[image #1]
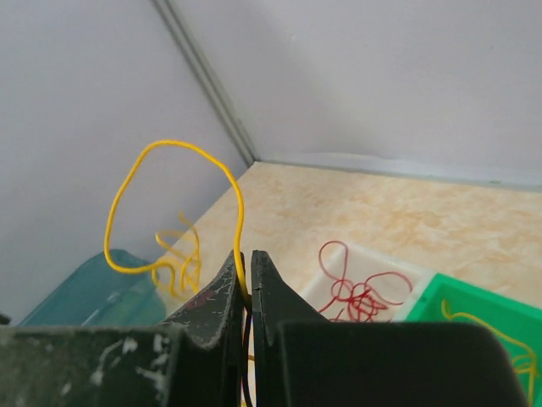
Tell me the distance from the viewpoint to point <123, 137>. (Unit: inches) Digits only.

28.2

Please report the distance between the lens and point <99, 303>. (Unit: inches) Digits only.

27.4

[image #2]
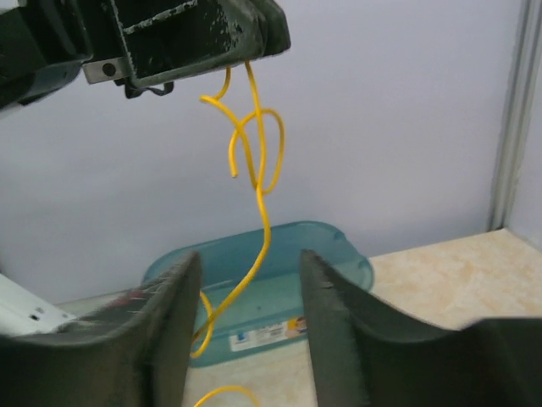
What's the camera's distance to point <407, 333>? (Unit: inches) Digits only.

2.6

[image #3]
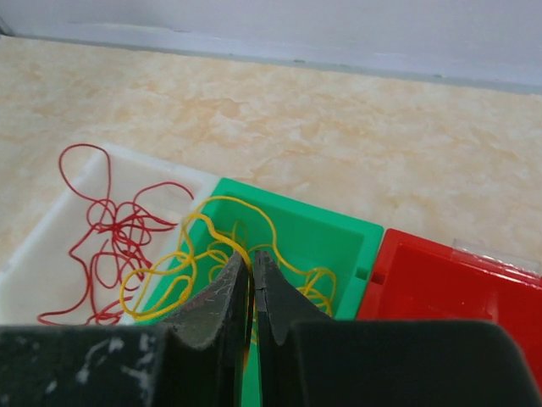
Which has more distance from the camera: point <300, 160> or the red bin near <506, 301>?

point <300, 160>

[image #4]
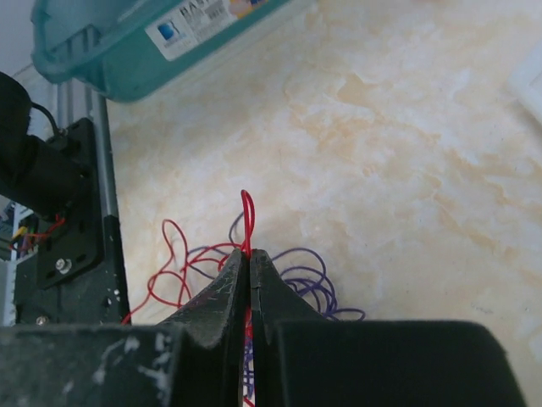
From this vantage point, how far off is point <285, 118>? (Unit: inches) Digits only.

12.7

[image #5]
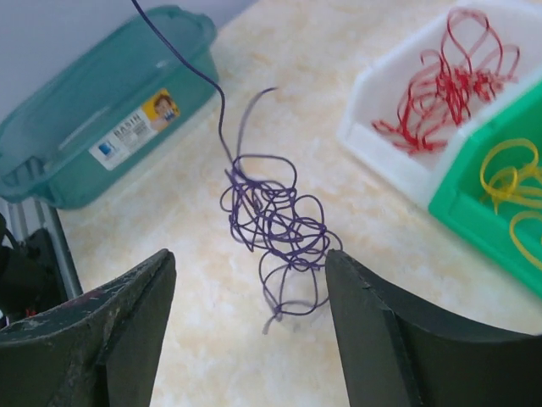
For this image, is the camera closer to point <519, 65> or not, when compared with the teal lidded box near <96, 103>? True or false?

True

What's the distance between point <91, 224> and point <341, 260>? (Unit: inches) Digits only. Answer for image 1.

19.7

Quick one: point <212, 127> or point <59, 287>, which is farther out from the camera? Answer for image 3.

point <212, 127>

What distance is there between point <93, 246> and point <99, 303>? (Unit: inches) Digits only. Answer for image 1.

4.3

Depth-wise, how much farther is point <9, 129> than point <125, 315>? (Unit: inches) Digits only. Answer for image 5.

18.6

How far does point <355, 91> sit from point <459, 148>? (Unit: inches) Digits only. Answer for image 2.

10.3

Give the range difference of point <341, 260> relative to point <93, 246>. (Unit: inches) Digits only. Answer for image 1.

-10.2

